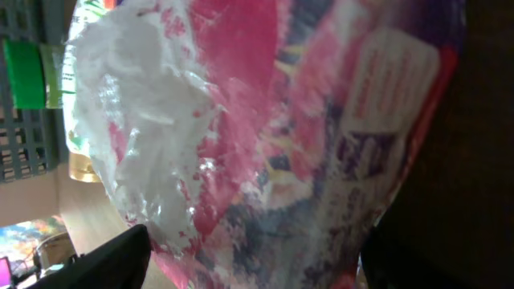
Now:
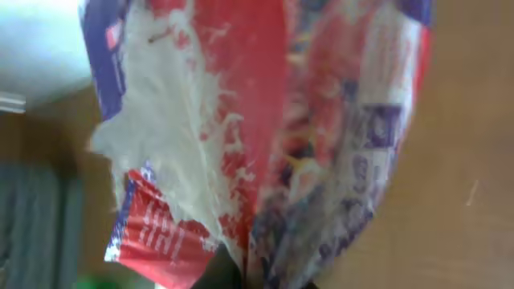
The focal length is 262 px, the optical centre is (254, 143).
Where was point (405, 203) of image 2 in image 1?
out of view
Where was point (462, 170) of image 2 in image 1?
out of view
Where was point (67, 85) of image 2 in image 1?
out of view
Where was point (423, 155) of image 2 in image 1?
out of view
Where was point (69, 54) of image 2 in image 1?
out of view
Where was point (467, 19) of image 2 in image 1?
out of view
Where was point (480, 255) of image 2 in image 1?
out of view
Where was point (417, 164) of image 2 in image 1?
out of view
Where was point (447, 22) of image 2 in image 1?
out of view
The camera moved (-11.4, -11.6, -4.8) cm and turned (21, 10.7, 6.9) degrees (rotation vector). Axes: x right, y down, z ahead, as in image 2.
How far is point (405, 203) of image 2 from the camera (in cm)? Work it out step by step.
Match in image 1: out of view, so can't triangulate
Depth by eye ≈ 17.9 cm
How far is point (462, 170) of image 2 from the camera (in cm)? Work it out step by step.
Match in image 1: out of view, so can't triangulate
Depth by eye ≈ 16.3 cm
